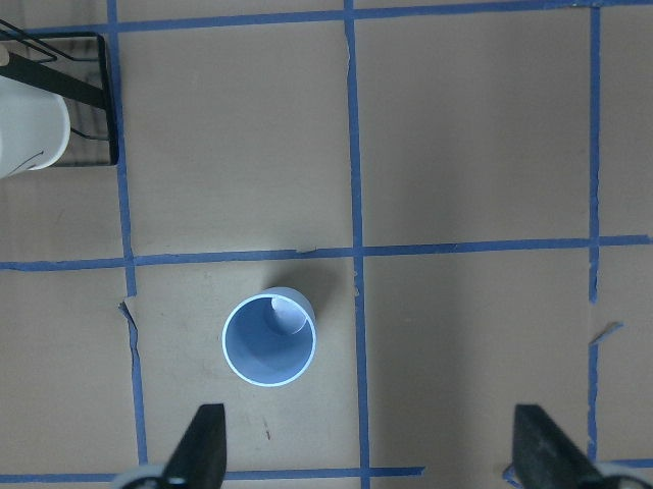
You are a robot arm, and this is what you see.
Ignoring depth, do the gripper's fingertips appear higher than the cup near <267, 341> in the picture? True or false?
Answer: False.
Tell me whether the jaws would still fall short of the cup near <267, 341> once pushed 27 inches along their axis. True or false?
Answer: False.
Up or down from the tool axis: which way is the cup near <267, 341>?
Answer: Down.
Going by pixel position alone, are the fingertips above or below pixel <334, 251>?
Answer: Below.
